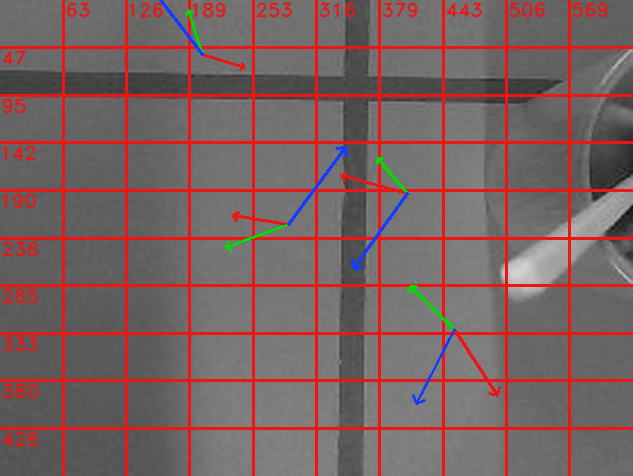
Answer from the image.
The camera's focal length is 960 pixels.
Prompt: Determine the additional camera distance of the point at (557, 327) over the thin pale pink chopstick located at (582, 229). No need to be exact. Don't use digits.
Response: Sixteen centimetres

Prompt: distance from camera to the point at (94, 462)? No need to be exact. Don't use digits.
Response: Thirty-eight centimetres

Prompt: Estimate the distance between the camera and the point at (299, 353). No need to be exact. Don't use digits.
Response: Thirty-eight centimetres

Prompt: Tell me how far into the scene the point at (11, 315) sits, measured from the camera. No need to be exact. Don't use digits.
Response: Thirty-eight centimetres

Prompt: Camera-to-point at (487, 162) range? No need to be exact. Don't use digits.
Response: Thirty-eight centimetres

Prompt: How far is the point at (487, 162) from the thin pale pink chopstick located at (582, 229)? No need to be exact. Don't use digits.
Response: Sixteen centimetres

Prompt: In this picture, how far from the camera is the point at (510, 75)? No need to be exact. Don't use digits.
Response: Thirty-eight centimetres

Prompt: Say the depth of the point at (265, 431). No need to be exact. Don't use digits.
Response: Thirty-nine centimetres

